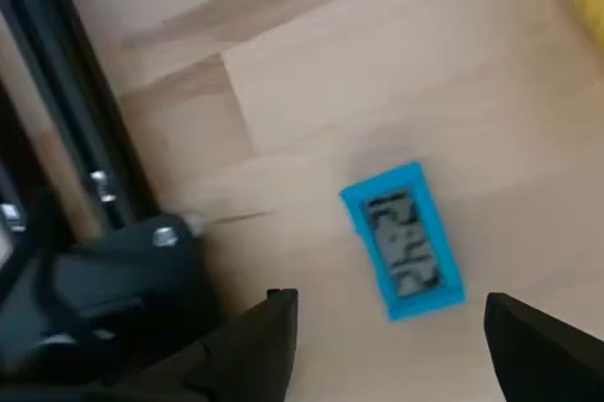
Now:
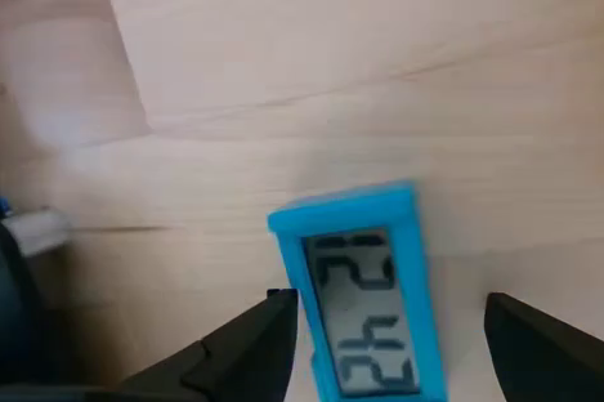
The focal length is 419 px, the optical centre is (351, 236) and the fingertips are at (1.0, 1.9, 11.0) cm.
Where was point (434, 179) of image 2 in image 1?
[432, 156]
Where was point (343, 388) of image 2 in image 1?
[398, 293]
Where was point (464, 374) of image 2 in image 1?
[471, 266]
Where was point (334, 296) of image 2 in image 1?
[384, 235]
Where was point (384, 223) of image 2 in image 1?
[407, 185]
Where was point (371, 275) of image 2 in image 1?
[404, 217]
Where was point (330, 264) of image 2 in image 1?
[379, 215]
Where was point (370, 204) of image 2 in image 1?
[397, 175]
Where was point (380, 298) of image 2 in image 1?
[412, 229]
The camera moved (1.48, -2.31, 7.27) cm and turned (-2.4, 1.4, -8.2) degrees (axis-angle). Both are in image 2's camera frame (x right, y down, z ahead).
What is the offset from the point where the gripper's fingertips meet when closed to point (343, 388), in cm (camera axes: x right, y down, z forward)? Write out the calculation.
In image 1: (398, 293)
Lens distortion: small
Without the rotation = (398, 293) rotated by (2.4, -1.4, 8.2) degrees = (380, 281)
Disparity in y = 281 - 388 = -107 px
Pixels from centre = 281 - 236 = 45 px
Depth = (focal length · move down - pixels from centre · move ahead) / disparity = (419 · (-2.31) - 45 · 7.27) / (-107) = (-967.89 - 327.15) / (-107) = -1295.04 / (-107) = 12.1 cm
Right of the camera = (x - centre x) · depth / focal length = (343 - 351) · 12.1 / 419 = -0.2 cm
Down from the camera = (y - centre y) · depth / focal length = (388 - 236) · 12.1 / 419 = 4.4 cm
Offset = (right, down, depth) - fingertips = (-0.2, 4.4, 12.1) - (1.0, 1.9, 11.0) = (-1.2, 2.5, 1.1) cm
Is that point where the fingertips would close? no
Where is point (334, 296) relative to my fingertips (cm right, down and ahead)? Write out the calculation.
In image 1: (384, 235)
Lens distortion: small
Without the rotation = (384, 235) rotated by (2.4, -1.4, 8.2) degrees = (375, 221)
Disparity in y = 221 - 296 = -75 px
Pixels from centre = 221 - 236 = -15 px
Depth = (focal length · move down - pixels from centre · move ahead) / disparity = (419 · (-2.31) - (-15) · 7.27) / (-75) = (-967.89 - (-109.05)) / (-75) = -858.84 / (-75) = 11.5 cm
Right of the camera = (x - centre x) · depth / focal length = (334 - 351) · 11.5 / 419 = -0.5 cm
Down from the camera = (y - centre y) · depth / focal length = (296 - 236) · 11.5 / 419 = 1.6 cm
Offset = (right, down, depth) - fingertips = (-0.5, 1.6, 11.5) - (1.0, 1.9, 11.0) = (-1.5, -0.3, 0.5) cm
Is that point where the fingertips would close? maybe
